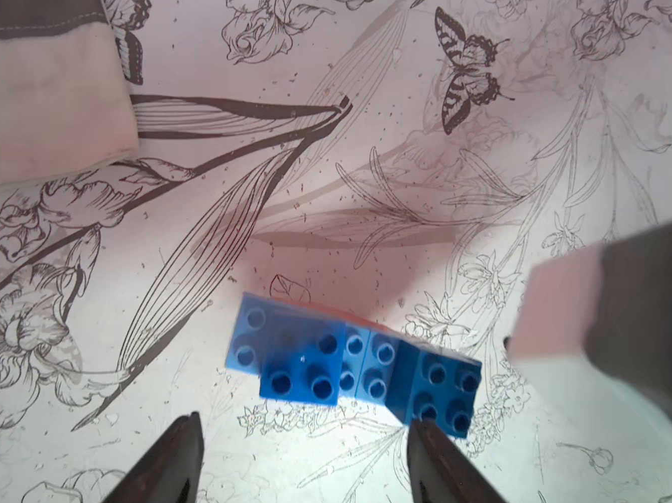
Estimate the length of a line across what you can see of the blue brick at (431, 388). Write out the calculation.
Actual size ≈ 3.6 cm
Edges: (391, 379), (473, 399)
Apparent size = √((473 − 391)² + (399 − 379)²) = 84 px
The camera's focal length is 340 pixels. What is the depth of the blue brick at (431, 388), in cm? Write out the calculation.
Depth = focal length × actual size / apparent size = 340 × 3.6 / 84 = 14.6 cm
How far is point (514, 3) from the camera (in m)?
0.274
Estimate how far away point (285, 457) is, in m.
0.231
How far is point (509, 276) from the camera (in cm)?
26.5
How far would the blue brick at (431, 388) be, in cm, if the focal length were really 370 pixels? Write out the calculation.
Depth = focal length × actual size / apparent size = 370 × 3.6 / 84 = 15.9 cm
